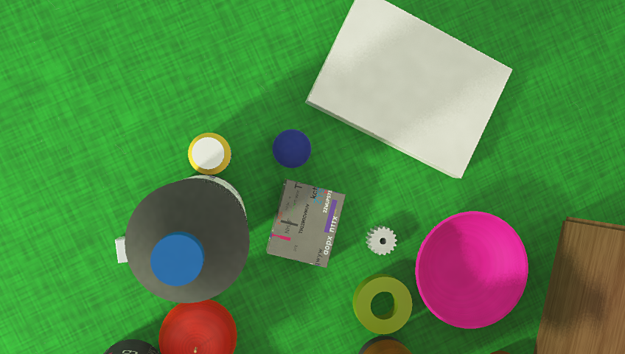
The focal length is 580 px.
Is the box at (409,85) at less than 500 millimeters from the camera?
nope

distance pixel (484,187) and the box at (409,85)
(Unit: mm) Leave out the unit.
155

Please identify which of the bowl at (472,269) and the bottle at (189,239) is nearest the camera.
bottle

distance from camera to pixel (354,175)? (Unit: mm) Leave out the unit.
666

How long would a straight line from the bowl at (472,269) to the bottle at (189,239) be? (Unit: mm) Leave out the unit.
439

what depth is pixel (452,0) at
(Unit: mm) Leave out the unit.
676

